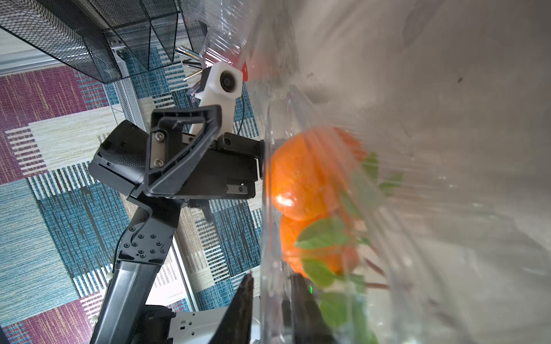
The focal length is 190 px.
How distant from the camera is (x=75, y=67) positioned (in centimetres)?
42.2

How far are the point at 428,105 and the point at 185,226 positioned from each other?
2.469 feet

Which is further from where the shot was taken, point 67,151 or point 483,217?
point 67,151

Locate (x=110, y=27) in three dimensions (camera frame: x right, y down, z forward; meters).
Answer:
(-0.430, -0.356, 0.513)

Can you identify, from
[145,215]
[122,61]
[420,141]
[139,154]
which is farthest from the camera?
[122,61]

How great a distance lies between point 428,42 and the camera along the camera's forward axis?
106 mm

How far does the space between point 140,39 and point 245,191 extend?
2.003 feet

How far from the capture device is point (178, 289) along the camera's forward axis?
28.00 inches

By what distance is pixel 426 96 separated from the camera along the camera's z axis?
11.4cm

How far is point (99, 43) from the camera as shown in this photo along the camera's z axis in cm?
48.6

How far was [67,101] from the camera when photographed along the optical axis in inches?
23.35

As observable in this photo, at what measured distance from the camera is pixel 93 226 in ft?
2.076

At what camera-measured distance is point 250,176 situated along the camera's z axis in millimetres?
235

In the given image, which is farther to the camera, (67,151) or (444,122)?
(67,151)

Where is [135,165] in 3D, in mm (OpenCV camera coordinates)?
(-159, -6, 227)

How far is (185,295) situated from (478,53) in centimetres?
89.6

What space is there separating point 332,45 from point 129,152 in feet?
0.790
